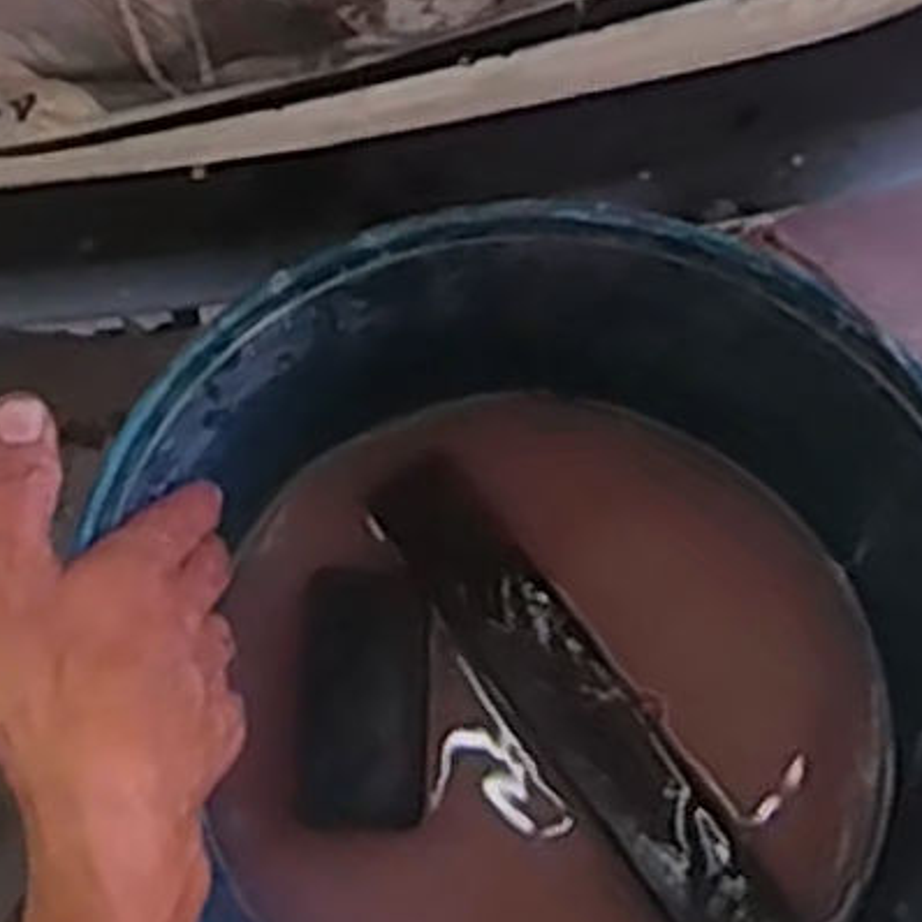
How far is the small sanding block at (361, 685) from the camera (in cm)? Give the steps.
Endpoints: (366, 570), (359, 832)
Physical span ≈ 10.5 cm
Span in the image = √((366 − 359)² + (832 − 570)²) = 262 px
Focal length ≈ 1570 px
Depth = focal length × physical span / span in the image = 1570 × 10.5 / 262 = 62.9 cm
